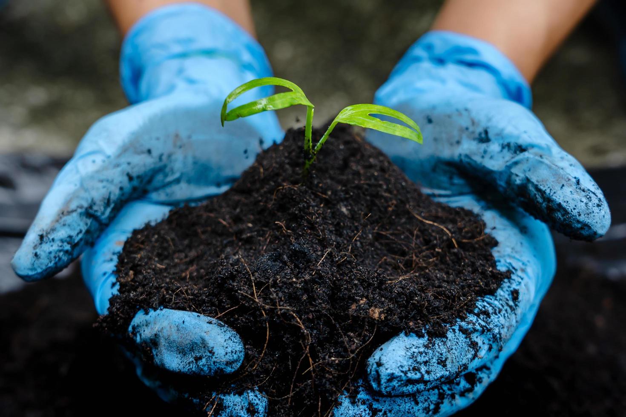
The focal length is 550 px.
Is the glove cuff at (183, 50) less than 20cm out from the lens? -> No
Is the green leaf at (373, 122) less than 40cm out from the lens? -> Yes
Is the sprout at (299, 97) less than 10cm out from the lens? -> No
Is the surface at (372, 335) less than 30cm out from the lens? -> Yes
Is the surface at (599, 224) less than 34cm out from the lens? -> Yes
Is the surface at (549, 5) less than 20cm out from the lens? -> No
